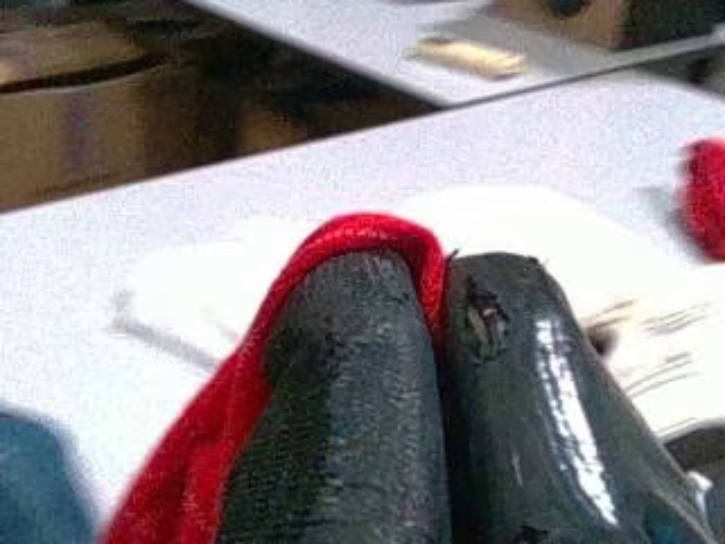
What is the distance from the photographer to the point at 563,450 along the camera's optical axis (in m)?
0.062

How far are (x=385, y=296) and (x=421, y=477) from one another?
0.071 feet

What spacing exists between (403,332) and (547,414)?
14 millimetres

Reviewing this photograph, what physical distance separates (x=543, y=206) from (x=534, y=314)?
609mm

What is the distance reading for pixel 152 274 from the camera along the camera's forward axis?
22.00 inches

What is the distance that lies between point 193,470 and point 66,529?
0.833ft

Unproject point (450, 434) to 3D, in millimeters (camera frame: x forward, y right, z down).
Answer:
(70, 7, 12)

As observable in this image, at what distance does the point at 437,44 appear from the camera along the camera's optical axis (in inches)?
40.97

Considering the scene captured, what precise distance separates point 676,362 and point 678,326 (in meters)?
0.025

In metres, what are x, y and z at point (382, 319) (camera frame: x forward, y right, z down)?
(0.075, 0.002, 0.004)

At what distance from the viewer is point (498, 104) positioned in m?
0.922

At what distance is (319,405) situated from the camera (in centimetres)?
6.5

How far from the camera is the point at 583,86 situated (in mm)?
988

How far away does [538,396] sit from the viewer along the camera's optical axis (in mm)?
66

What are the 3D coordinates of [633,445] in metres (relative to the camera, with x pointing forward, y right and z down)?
(0.064, 0.019, 0.012)

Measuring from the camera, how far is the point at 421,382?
0.068 m

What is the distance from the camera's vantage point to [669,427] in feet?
0.968
